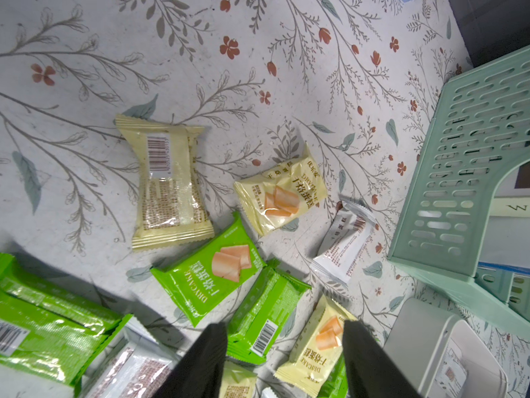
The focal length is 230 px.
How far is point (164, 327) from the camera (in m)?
0.174
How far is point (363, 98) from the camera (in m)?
0.261
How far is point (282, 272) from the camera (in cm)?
20.5
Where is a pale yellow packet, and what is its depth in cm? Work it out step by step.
Pixel: (317, 351)
Opposite edges: (299, 335), (338, 358)
Size in the image = √((338 − 299)² + (358 − 335)²) = 45 px
Actual size ≈ 4.5 cm
Depth = focal length × actual size ÷ size in the image = 230 × 4.5 ÷ 45 = 23.0 cm
